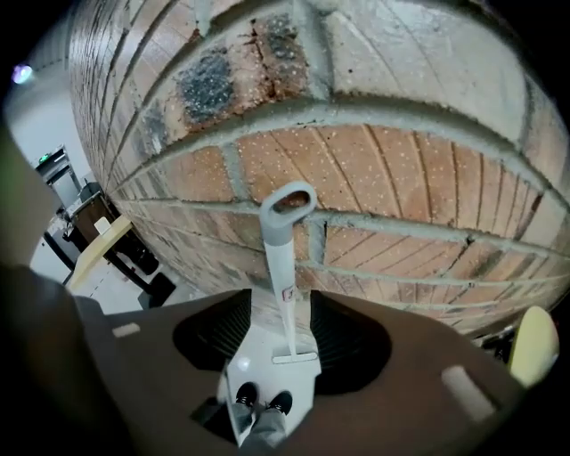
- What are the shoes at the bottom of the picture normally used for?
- Protecting the feet while walking
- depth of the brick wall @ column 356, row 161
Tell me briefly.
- About 5.9 centimeters.
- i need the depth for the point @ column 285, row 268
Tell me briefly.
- Looks like 10.5 centimeters.
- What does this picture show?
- It shows a fisheye view from a gripper facing a brick wall, with a white long-handled tool upright in front of it and someone's feet below.
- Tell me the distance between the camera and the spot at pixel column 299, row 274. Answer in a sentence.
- That's 15.1 centimeters.
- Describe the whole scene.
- A wide-angle view shows a brick wall with pale mortar filling most of the picture, with a long white tool with a grey looped handle standing in front of it. Below are dark ribbed gripper parts and a person's dark shoes on a pale floor. On the left, a room with dark furniture and equipment can be seen.
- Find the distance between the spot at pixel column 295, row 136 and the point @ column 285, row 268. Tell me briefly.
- About 9.1 centimeters apart.
